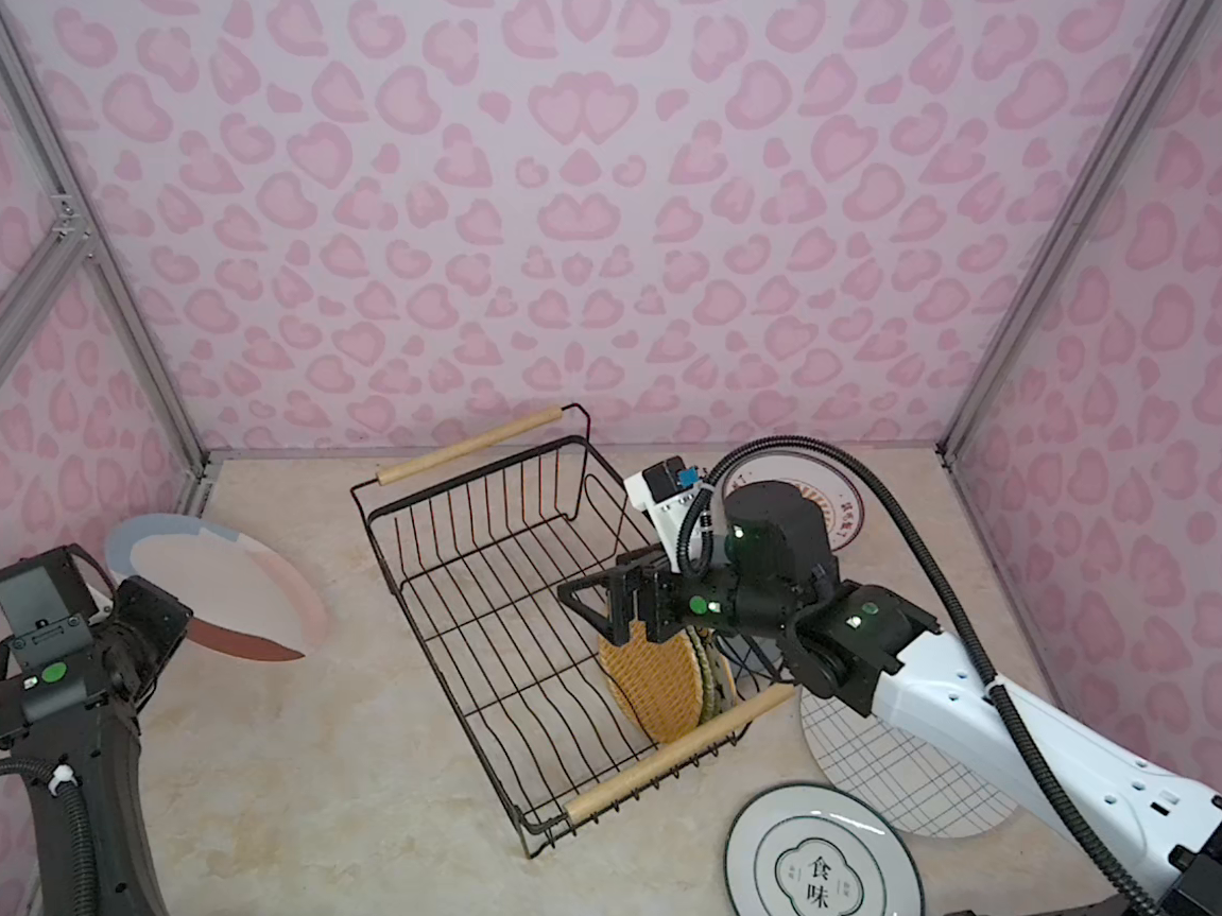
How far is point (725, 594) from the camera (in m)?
0.641
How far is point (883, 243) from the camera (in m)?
1.004
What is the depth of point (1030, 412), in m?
1.088
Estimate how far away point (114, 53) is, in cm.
83.4
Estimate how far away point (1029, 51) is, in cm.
83.9
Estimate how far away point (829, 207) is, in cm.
97.5
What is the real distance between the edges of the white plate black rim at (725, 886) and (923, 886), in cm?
20.2
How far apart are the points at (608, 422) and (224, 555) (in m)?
0.589
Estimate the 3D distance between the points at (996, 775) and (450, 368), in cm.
85.9
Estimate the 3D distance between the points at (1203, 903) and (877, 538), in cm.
76.5
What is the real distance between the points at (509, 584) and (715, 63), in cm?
65.1
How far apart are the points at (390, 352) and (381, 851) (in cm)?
65.3
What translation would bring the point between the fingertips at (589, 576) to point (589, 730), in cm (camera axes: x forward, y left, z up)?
16.3, -1.2, -18.8
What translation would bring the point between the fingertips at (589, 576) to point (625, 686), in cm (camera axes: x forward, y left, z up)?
20.2, -5.7, -14.5
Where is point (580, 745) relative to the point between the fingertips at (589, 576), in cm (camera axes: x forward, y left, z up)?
15.9, 0.0, -20.3
